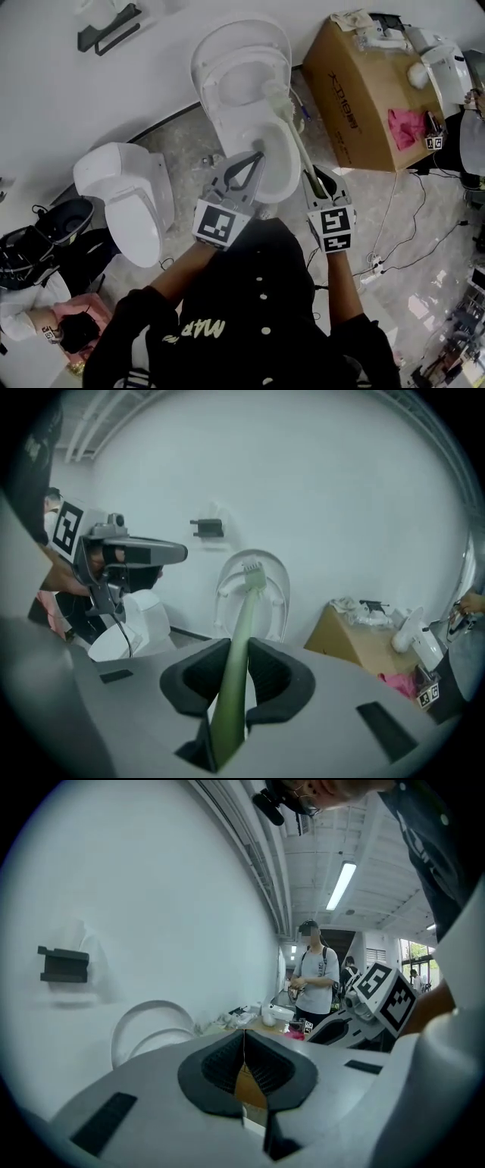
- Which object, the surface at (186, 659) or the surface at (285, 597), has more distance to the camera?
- The surface at (285, 597).
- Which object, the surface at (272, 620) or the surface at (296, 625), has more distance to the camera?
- The surface at (296, 625).
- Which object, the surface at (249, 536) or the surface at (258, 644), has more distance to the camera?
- The surface at (249, 536).
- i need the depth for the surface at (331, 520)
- Approximately 52.7 centimetres.
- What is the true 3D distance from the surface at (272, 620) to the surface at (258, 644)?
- Approximately 50.0 centimetres.
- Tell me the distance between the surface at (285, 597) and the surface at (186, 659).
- Approximately 51.2 centimetres.
